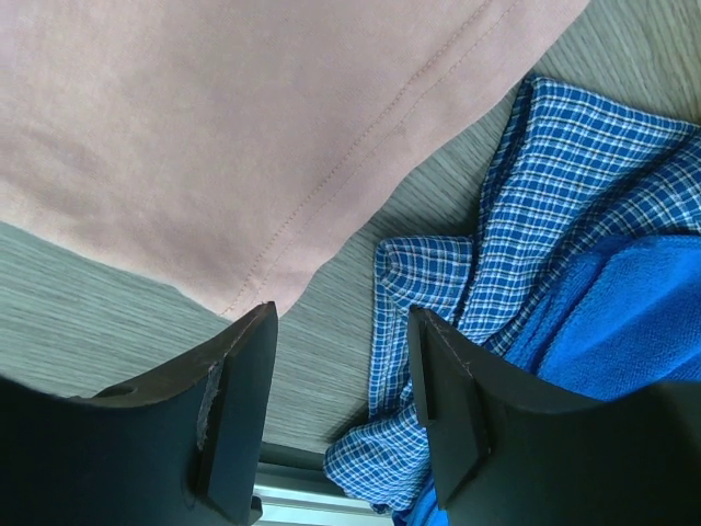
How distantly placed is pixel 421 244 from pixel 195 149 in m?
0.089

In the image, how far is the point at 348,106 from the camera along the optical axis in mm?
144

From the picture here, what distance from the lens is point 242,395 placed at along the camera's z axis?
10.1 cm

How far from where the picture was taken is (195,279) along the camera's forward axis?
16.0 centimetres

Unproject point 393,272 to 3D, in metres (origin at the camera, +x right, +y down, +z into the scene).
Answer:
(0.015, 0.004, 0.159)

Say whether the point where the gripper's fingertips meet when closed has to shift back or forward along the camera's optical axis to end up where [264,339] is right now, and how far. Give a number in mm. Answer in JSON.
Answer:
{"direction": "back", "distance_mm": 25}

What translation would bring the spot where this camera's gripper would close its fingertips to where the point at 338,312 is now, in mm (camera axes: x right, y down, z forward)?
(-3, 6, 54)

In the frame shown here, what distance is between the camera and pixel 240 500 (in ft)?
0.333

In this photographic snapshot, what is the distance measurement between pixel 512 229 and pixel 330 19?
0.108 m

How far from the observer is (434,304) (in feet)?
0.566

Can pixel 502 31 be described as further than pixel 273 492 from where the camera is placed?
No

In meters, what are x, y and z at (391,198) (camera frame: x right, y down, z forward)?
(0.016, -0.026, 0.174)

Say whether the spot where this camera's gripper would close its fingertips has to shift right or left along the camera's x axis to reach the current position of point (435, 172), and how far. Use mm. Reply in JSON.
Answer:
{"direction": "right", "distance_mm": 36}

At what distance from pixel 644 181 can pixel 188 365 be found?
195 mm

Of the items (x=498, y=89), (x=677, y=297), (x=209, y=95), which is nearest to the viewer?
(x=209, y=95)

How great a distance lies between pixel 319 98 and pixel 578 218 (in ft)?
0.419

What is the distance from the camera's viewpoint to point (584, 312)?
18.6 cm

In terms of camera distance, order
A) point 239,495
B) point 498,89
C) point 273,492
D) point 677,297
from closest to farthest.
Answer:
point 239,495 < point 498,89 < point 677,297 < point 273,492

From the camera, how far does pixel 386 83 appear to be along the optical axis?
142 mm

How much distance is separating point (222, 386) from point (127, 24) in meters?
0.099

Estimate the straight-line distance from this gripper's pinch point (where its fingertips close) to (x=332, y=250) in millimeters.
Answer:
36

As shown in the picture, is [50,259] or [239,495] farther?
[50,259]

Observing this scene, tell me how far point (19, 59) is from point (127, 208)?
4.9 cm

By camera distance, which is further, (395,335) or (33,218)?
(395,335)

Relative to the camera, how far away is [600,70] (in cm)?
16.5

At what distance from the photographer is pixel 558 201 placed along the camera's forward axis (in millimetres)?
182

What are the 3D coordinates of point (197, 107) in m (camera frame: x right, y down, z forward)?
(-0.047, -0.047, 0.131)
